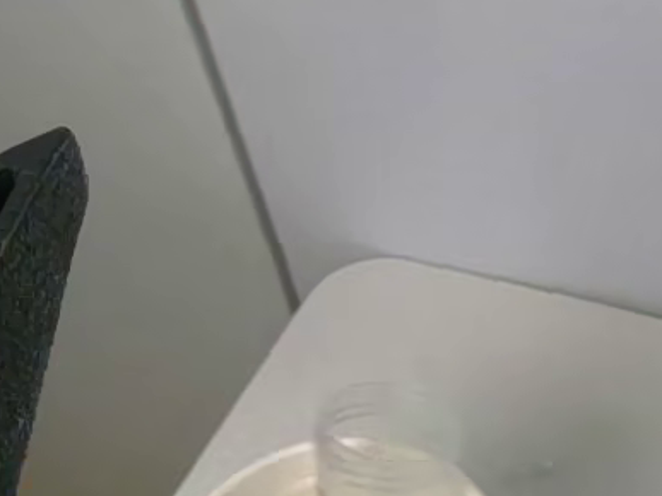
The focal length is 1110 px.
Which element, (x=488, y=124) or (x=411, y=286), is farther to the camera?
(x=411, y=286)

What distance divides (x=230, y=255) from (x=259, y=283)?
2.0cm

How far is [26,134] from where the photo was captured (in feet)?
1.863

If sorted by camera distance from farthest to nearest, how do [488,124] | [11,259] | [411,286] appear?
[411,286] > [488,124] > [11,259]

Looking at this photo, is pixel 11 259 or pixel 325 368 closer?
pixel 11 259

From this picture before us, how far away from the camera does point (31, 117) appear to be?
0.549 m

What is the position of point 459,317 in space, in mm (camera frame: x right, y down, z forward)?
(49, 26, 415)

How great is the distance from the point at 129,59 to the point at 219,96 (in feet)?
0.144

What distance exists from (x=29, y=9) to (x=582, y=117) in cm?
25.1

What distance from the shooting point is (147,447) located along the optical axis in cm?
82.2

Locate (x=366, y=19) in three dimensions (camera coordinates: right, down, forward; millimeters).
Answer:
(13, -78, 372)

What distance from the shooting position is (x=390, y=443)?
0.279 meters

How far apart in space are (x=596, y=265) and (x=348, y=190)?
108 millimetres

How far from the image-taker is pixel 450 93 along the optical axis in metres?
0.374

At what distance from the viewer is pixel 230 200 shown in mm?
513

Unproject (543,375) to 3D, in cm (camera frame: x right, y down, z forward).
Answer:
(7.6, 4.5, 39.0)

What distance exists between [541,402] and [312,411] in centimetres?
8.2

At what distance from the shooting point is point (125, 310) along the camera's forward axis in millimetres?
661

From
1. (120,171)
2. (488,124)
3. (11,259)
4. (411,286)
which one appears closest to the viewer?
(11,259)

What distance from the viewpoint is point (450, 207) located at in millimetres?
417

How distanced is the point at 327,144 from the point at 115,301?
0.268 meters

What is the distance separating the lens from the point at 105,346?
2.374ft

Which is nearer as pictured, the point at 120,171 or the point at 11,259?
the point at 11,259
